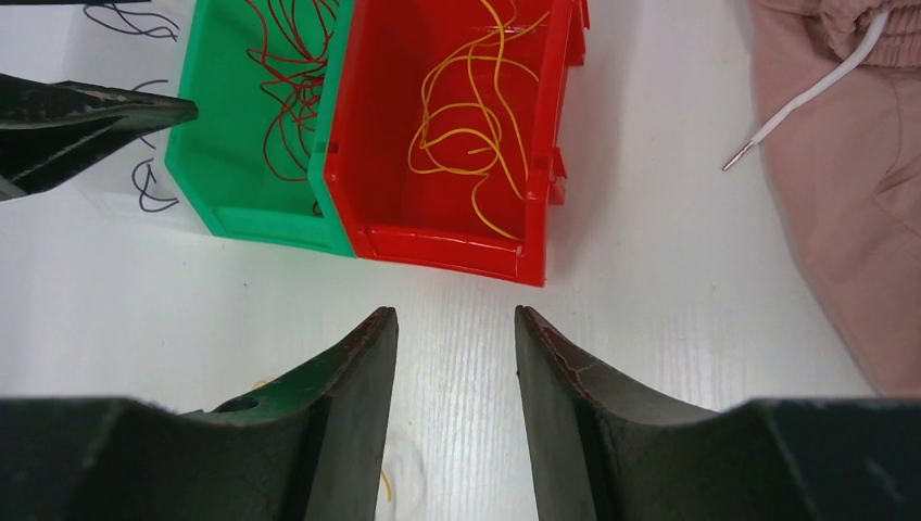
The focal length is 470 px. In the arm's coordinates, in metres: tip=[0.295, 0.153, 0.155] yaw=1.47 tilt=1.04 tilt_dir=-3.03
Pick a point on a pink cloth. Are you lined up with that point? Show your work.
Pink cloth: pixel (842, 151)
Where the gripper would land if it went straight down: (536, 316)
Error right in the picture ≈ 0.152 m
Error up in the picture ≈ 0.078 m
Picture right, in the arm's axes = (cos(yaw), sin(yaw)) = (cos(1.47), sin(1.47)) = (0.101, 0.995)
Picture up, in the arm's axes = (-sin(yaw), cos(yaw)) = (-0.995, 0.101)
Move = error right × picture right + error up × picture up = 0.152 × (0.101, 0.995) + 0.078 × (-0.995, 0.101) = (-0.062, 0.159) m
Target = tip + move = (0.295, 0.153) + (-0.062, 0.159) = (0.233, 0.312) m
Distance to move = √((-0.062)² + 0.159²) = 0.171 m
Lined up (within 0.02 m)? 0.171 ≥ 0.02, so no
